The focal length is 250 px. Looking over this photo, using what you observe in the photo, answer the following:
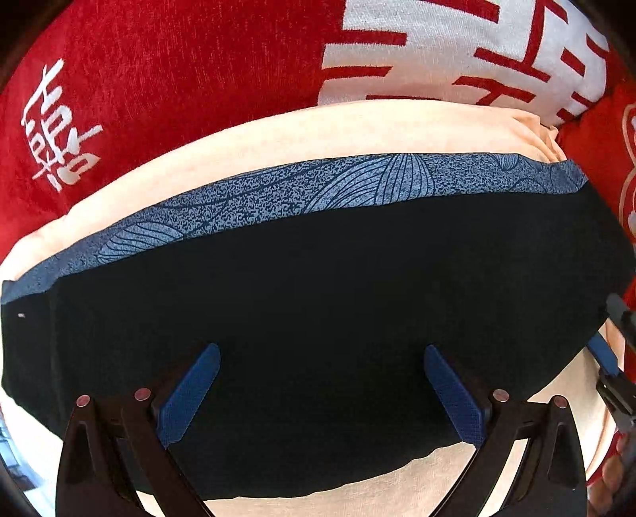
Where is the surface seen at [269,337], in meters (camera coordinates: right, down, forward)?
(-0.027, 0.035, 0.124)

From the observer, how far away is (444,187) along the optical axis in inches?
6.16

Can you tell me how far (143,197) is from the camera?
0.148 meters

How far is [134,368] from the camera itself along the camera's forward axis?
11.7cm

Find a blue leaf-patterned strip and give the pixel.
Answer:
[338,183]

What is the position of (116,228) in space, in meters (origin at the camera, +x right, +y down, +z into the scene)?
(-0.167, -0.034, 0.148)

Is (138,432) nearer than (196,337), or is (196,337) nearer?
(138,432)

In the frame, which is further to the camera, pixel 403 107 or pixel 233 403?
pixel 403 107

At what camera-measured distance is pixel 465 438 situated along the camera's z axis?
2.37 inches

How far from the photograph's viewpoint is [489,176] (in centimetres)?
15.7

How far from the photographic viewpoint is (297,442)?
10.1 cm

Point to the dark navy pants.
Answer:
(318, 310)

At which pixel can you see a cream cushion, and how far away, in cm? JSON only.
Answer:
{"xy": [278, 135], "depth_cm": 15.1}

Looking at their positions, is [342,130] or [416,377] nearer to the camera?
[416,377]

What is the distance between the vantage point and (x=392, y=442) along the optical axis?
0.099 metres

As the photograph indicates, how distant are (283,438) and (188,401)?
0.175ft

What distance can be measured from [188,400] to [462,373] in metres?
0.108

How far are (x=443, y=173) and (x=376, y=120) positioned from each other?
0.209 feet

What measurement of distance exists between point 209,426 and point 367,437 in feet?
0.278

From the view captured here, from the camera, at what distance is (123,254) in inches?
5.82
